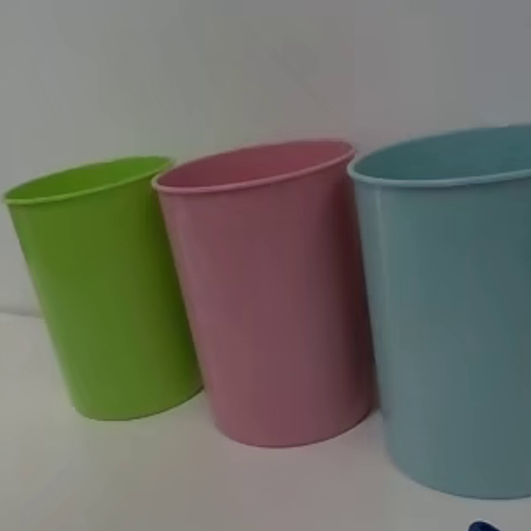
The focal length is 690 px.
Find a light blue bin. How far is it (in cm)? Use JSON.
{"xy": [484, 287], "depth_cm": 39.9}
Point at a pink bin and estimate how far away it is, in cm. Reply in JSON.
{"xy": [271, 278], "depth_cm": 50.5}
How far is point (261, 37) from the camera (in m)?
0.608
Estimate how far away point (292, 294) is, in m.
0.511
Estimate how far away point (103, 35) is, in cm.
70.4
